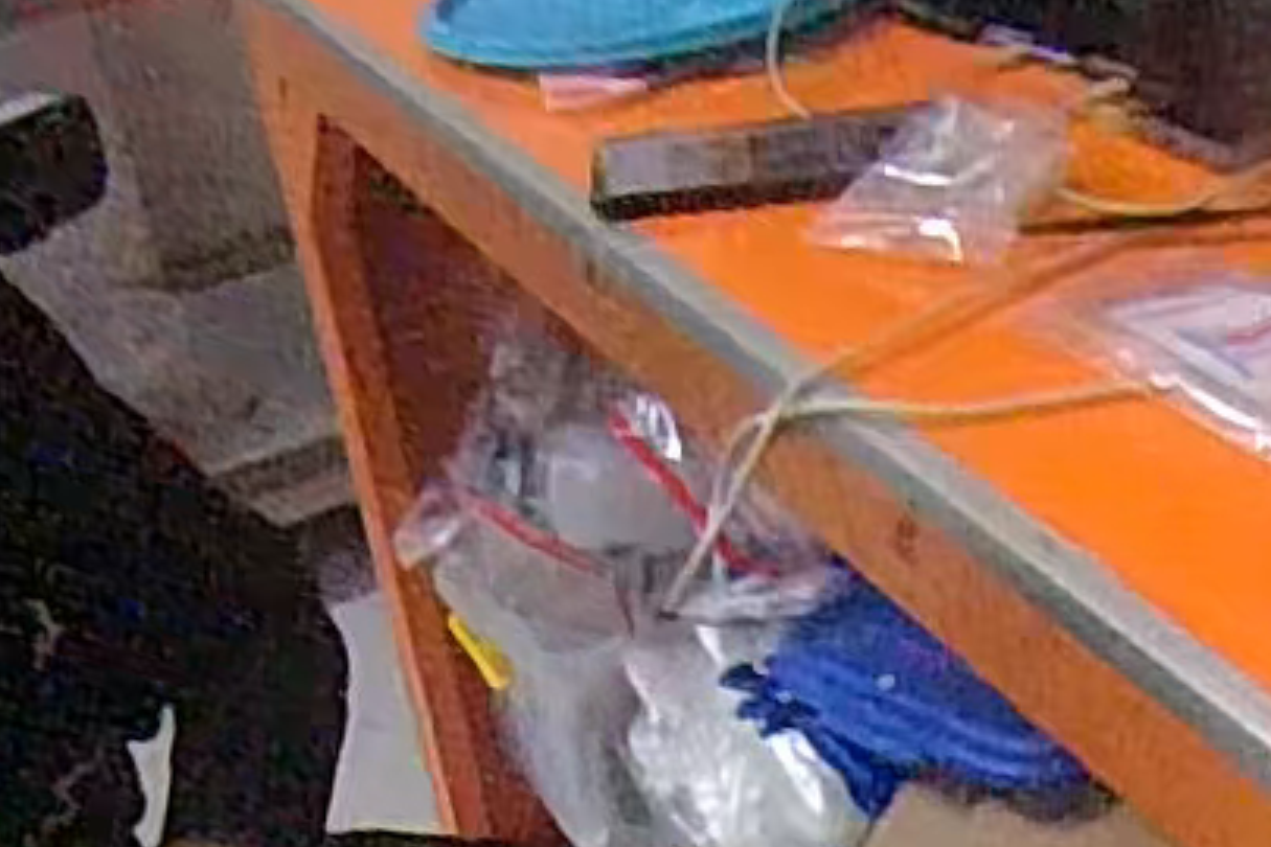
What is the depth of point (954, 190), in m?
0.79
